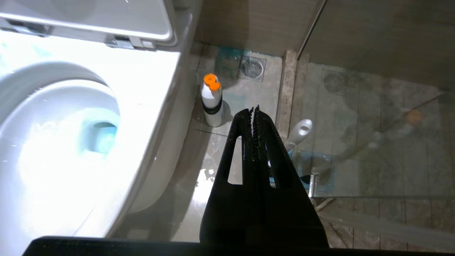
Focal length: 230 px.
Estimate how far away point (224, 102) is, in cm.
84.9
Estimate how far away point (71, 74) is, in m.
0.46
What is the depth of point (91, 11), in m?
0.36
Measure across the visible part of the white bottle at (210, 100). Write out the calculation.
Real size: about 5.7 cm
Opposite edges: (202, 101), (222, 99)
Apparent size = sqrt((222 - 202)^2 + (101 - 99)^2) = 20 px
